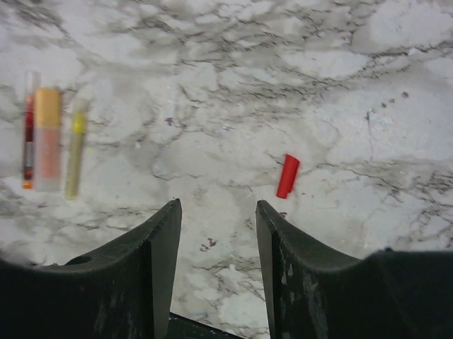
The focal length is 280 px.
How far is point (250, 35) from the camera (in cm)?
26.9
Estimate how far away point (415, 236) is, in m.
0.248
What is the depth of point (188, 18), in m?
0.282
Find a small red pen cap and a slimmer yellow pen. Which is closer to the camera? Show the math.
Small red pen cap: at (291, 164), depth ≈ 26.1 cm
Slimmer yellow pen: at (79, 120), depth ≈ 31.2 cm
Compare the depths: 26.1 < 31.2
Closer to the camera: small red pen cap
